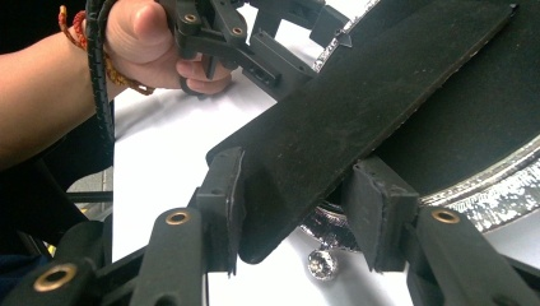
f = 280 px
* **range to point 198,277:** 2 in
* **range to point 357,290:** 4 in
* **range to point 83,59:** 10 in
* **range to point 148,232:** 7 in
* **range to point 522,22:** 3 in
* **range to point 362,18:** 6 in
